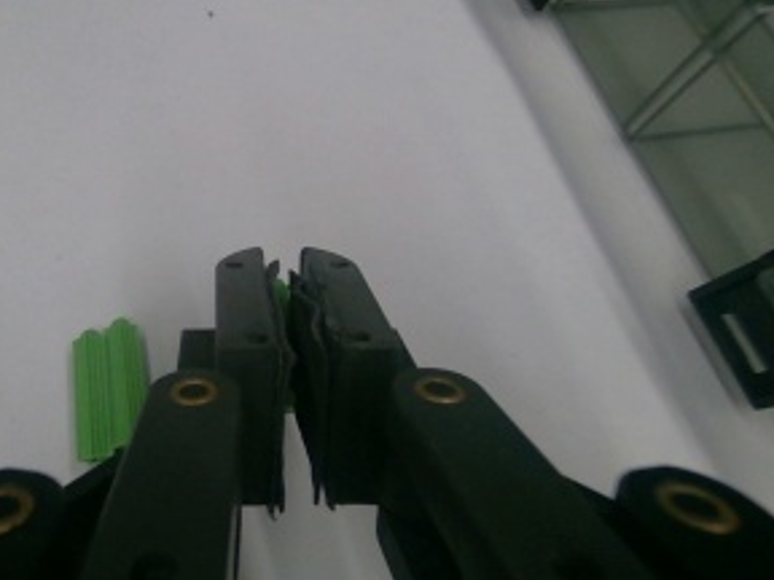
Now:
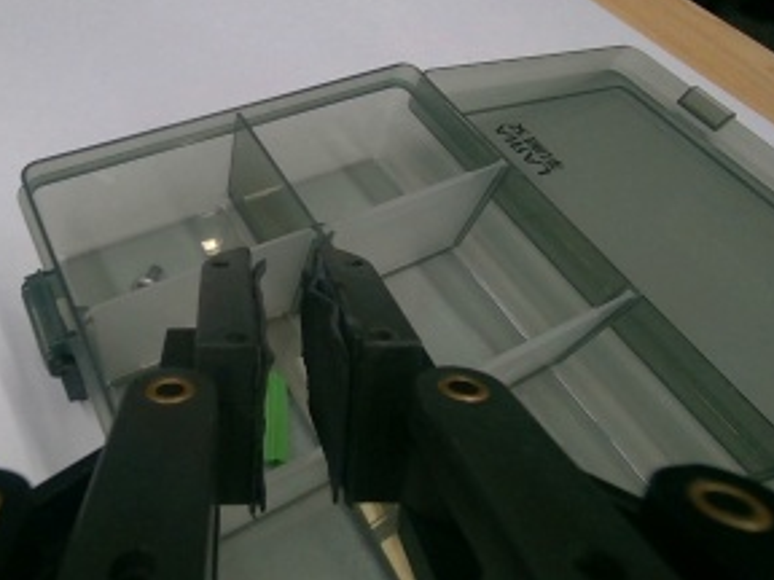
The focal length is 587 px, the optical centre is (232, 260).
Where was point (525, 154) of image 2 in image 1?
out of view
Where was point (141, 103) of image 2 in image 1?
out of view
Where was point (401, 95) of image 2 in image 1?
out of view
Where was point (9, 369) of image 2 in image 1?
out of view
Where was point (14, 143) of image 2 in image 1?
out of view
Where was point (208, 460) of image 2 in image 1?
on the gripper
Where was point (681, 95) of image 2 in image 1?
out of view
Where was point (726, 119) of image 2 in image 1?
out of view
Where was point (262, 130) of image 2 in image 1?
out of view
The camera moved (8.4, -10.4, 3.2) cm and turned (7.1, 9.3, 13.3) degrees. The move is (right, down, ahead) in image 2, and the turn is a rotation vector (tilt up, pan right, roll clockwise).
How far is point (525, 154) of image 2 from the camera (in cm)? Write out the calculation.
Same point in image 1: out of view, so can't triangulate
Depth by eye ≈ 20.7 cm
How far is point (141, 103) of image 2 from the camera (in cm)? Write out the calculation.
Same point in image 1: out of view, so can't triangulate
Depth by eye ≈ 23.3 cm
